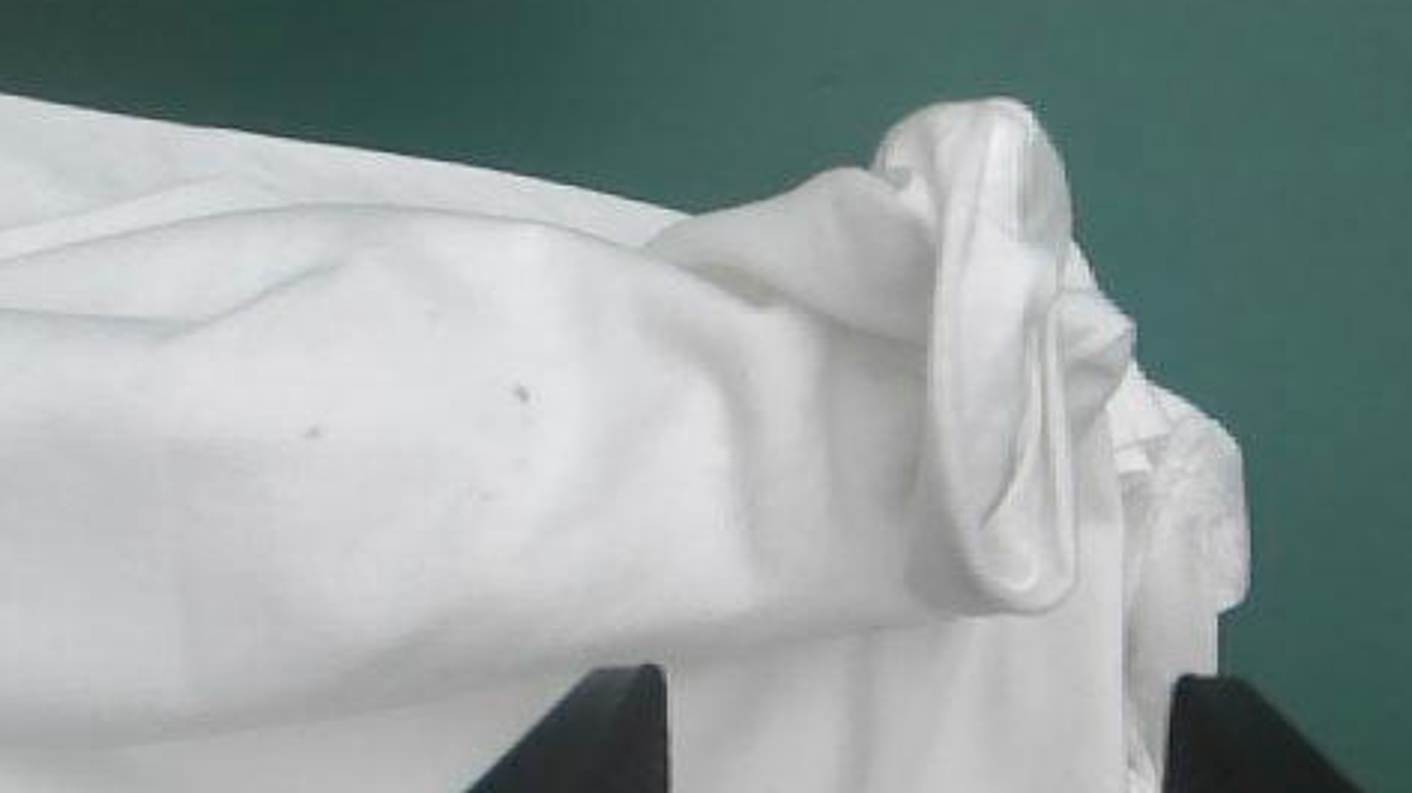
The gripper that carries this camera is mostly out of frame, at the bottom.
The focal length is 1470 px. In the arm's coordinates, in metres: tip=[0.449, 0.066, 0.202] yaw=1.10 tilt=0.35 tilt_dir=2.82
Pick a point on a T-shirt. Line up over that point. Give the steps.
T-shirt: at (399, 492)
Where the gripper would land: (943, 573)
Offset right in the image ≈ -0.067 m
Offset up in the image ≈ 0.017 m
Image right, in the arm's axes = (cos(yaw), sin(yaw)) = (cos(1.10), sin(1.10)) = (0.454, 0.891)
Image up, in the arm's axes = (-sin(yaw), cos(yaw)) = (-0.891, 0.454)
Move = offset right × image right + offset up × image up = -0.067 × (0.454, 0.891) + 0.017 × (-0.891, 0.454) = (-0.046, -0.052) m
New position = tip + move = (0.449, 0.066) + (-0.046, -0.052) = (0.403, 0.014) m
Length of the move = √((-0.046)² + (-0.052)²) = 0.069 m
Lined up before the move (within 0.02 m)? 0.069 ≥ 0.02, so no
